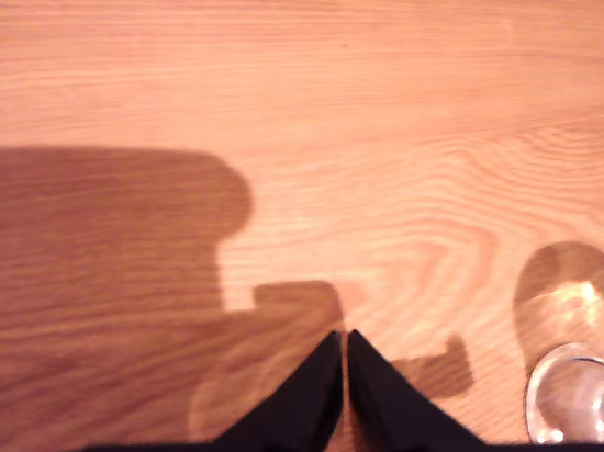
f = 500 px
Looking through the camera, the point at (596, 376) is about 0.195 metres away.
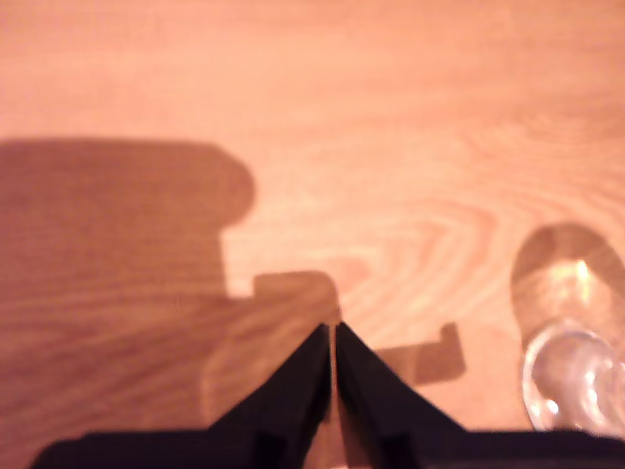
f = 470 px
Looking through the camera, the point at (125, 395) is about 0.148 metres away.
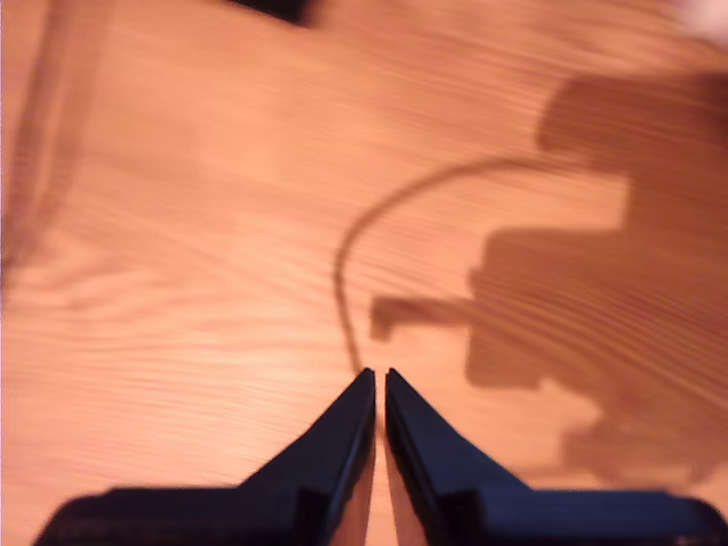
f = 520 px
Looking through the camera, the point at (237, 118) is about 0.242 metres away.
